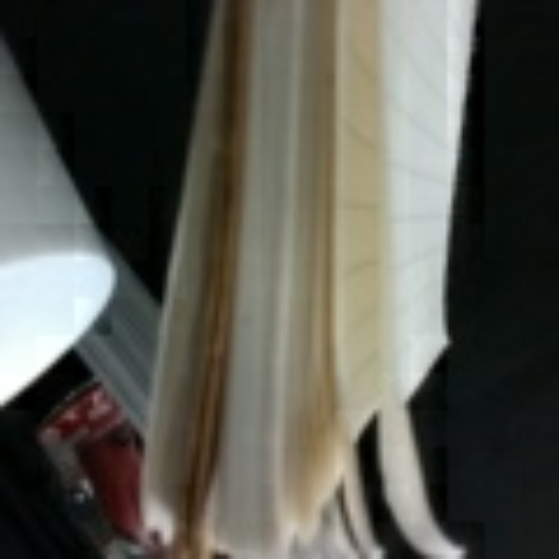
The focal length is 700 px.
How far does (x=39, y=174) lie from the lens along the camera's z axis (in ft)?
0.57

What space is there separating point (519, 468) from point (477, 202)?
0.22 meters

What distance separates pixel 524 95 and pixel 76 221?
1.165ft

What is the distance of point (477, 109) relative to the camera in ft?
1.53

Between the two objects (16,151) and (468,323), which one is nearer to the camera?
(16,151)

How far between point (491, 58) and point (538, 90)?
0.04 meters

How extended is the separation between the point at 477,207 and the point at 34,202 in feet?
1.22

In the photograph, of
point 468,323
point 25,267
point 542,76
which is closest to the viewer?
point 25,267

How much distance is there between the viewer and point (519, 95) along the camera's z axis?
0.45m

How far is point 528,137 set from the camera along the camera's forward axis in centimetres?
45.8

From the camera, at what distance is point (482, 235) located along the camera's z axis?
492 mm

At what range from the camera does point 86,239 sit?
177 mm

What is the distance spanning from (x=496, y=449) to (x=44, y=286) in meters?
0.46

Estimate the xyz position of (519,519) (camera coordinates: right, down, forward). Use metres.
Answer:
(0.175, 0.175, 0.575)

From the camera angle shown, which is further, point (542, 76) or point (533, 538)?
point (533, 538)

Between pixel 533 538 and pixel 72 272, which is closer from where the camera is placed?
pixel 72 272

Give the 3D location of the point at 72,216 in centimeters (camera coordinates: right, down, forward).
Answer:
(-5.7, -2.1, 17.7)

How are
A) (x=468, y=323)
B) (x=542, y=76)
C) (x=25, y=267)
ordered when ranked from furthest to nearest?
(x=468, y=323)
(x=542, y=76)
(x=25, y=267)

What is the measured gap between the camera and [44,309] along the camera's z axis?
0.19m

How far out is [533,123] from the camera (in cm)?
45.4

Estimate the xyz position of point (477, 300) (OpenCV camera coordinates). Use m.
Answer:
(0.127, -0.001, 0.511)

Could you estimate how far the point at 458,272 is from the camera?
0.51m

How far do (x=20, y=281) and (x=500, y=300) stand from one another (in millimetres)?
401
